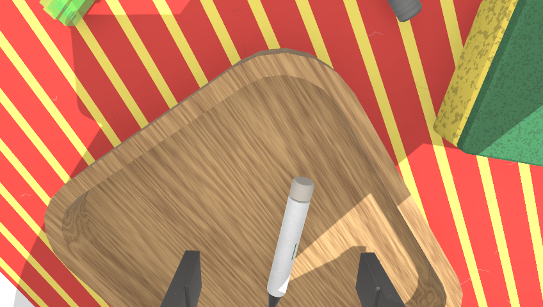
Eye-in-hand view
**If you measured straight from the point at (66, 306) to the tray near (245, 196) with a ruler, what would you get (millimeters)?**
137 millimeters or so.

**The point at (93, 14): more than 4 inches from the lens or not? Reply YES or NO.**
YES.

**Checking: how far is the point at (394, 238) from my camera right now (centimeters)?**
Maybe 16.6 centimeters.

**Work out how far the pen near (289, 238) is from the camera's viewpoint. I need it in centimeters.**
It's 15.4 centimeters away.

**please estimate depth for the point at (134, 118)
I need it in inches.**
The camera is 5.7 inches from the point at (134, 118).

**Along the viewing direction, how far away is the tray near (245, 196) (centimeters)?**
I'd estimate 15.7 centimeters.

